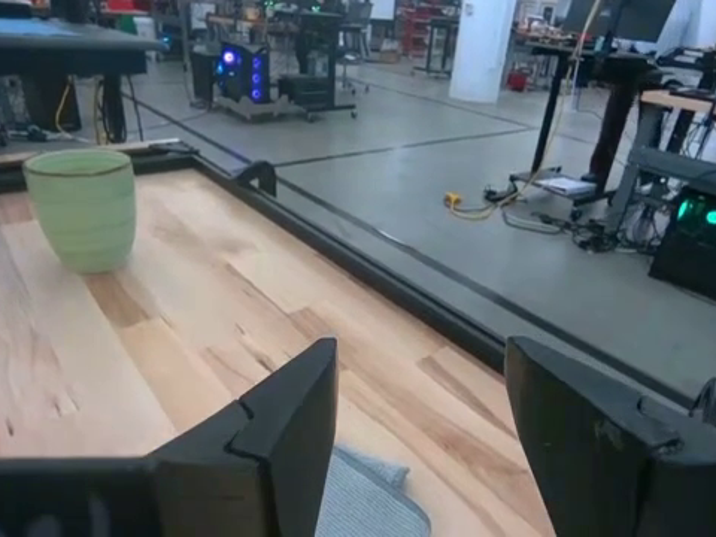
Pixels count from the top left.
Q: Would you say the green mug @ [81, 179] or the grey cloth @ [369, 509] is farther from the camera?
A: green mug
Q: If you measured the green mug @ [81, 179] with a tape, what would you get along its longest side, in metres? Just the number.
A: 0.121
Q: The grey cloth @ [369, 509] and the green mug @ [81, 179]: distance, in metres? Just the number.
A: 0.362
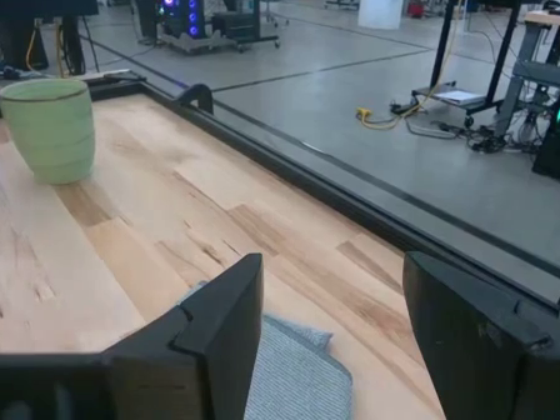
Q: Would you say the green mug @ [45, 105] or the grey cloth @ [300, 390] is farther from the camera?
A: green mug
Q: The green mug @ [45, 105] and the grey cloth @ [300, 390]: distance, in metres? Just the number.
A: 0.372
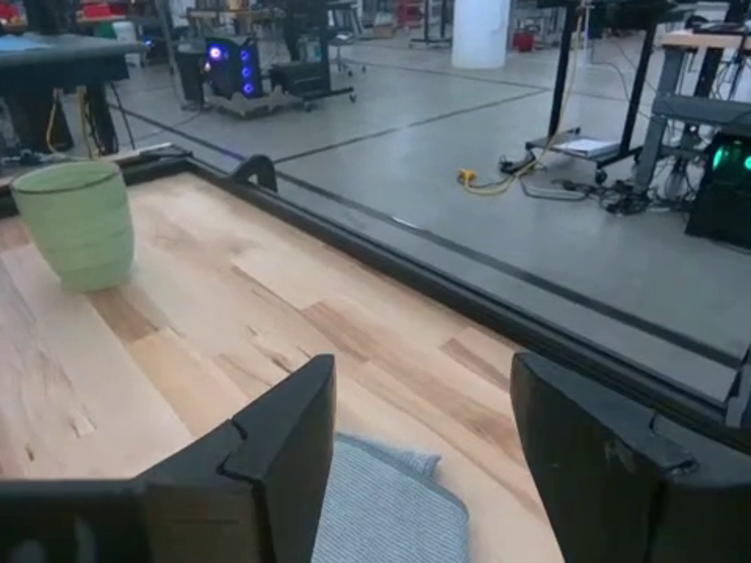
Q: Would you say the grey cloth @ [393, 515] or the green mug @ [69, 196] is farther from the camera?
A: green mug
Q: The green mug @ [69, 196] and the grey cloth @ [393, 515]: distance, in metres? Just the number.
A: 0.364
